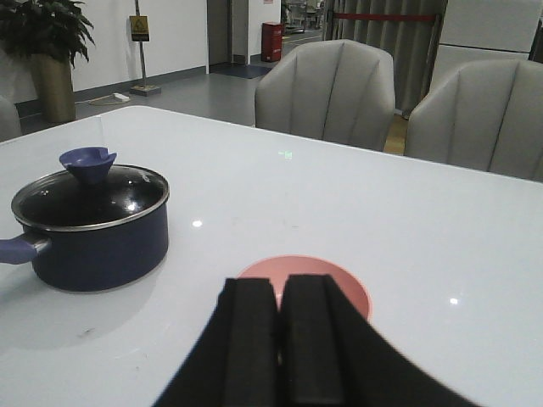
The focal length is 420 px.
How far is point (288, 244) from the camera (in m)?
0.583
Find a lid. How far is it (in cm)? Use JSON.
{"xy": [57, 203], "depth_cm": 47.0}
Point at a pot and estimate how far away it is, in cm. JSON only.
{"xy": [93, 218], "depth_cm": 45.0}
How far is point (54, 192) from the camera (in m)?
0.490
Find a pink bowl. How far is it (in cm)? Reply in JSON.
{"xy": [276, 269], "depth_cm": 45.0}
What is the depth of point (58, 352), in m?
0.400
